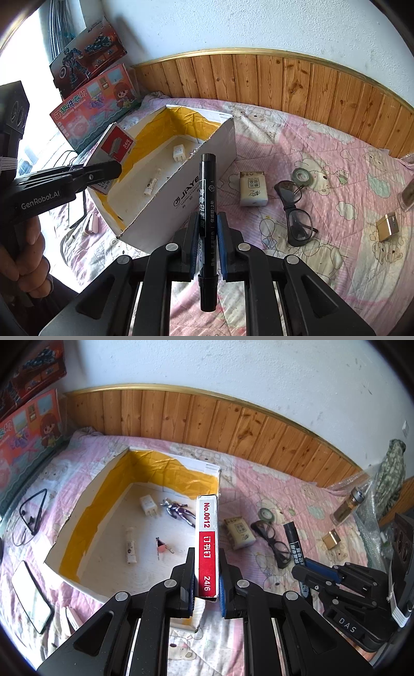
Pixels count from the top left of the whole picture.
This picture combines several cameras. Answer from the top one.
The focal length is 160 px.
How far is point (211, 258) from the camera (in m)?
0.107
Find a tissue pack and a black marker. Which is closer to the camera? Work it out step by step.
Tissue pack: at (252, 189), depth ~ 30.3 cm
Black marker: at (207, 207), depth ~ 11.9 cm
Comparison: 11.9 < 30.3
Closer to the camera: black marker
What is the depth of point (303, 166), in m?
0.339
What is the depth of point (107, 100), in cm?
66.3
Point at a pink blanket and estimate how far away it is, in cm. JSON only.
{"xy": [336, 181], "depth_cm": 29.3}
